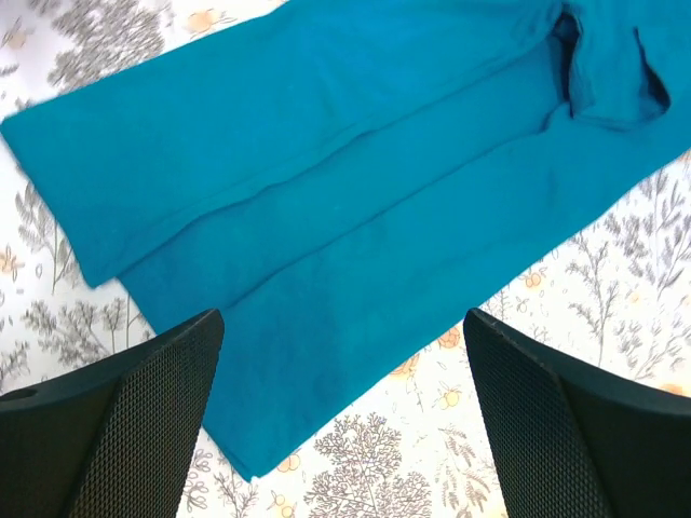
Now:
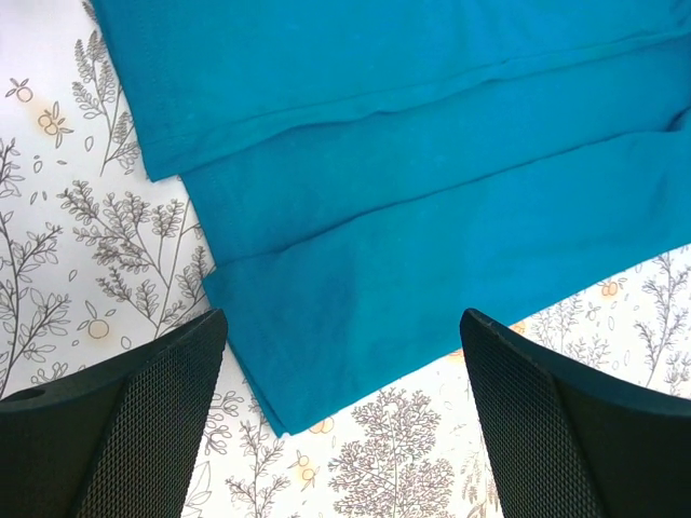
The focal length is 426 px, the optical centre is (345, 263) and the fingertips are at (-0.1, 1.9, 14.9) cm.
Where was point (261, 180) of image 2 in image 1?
[185, 265]
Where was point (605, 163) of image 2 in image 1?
[490, 173]
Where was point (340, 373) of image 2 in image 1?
[292, 413]
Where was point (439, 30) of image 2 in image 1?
[308, 107]
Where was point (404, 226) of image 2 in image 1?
[319, 271]
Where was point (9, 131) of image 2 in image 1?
out of view
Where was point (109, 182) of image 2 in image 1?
[61, 298]
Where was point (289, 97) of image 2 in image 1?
[192, 194]
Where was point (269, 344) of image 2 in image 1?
[222, 401]
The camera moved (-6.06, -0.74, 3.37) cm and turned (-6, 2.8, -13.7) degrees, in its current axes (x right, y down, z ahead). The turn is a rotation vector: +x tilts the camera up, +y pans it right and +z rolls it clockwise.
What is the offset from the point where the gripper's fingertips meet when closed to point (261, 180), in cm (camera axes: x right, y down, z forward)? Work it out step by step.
Match in image 1: (185, 265)
Lens distortion: small
Corrected for the turn = (185, 265) rotated by (6, -2.8, 13.7) degrees = (169, 179)
Shift in x = 169 - 261 = -92 px
Pixels from centre = 169 - 345 = -176 px
Depth = (focal length * move right - pixels from centre * move ahead) / shift = (426 * (-6.06) - (-176) * 3.37) / (-92) = (-2581.56 - (-593.12)) / (-92) = -1988.44 / (-92) = 21.6 cm
Right of the camera = (x - centre x) * depth / focal length = (261 - 345) * 21.6 / 426 = -4.3 cm
Down from the camera = (y - centre y) * depth / focal length = (180 - 263) * 21.6 / 426 = -4.2 cm
From the fingertips = (right, down, depth) - fingertips = (-4.3, -4.2, 21.6) - (-0.1, 1.9, 14.9) = (-4.2, -6.1, 6.7) cm
Between the fingers? no
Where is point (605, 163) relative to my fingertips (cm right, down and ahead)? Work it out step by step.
Match in image 1: (490, 173)
Lens distortion: small
Corrected for the turn = (490, 173) rotated by (6, -2.8, 13.7) degrees = (493, 163)
Shift in x = 493 - 605 = -112 px
Pixels from centre = 493 - 345 = 148 px
Depth = (focal length * move right - pixels from centre * move ahead) / shift = (426 * (-6.06) - 148 * 3.37) / (-112) = (-2581.56 - 498.76) / (-112) = -3080.32 / (-112) = 27.5 cm
Right of the camera ~ 17.0 cm
Down from the camera ~ -6.6 cm
From the fingertips = (right, down, depth) - fingertips = (17.0, -6.6, 27.5) - (-0.1, 1.9, 14.9) = (17.1, -8.5, 12.6) cm
Between the fingers? no
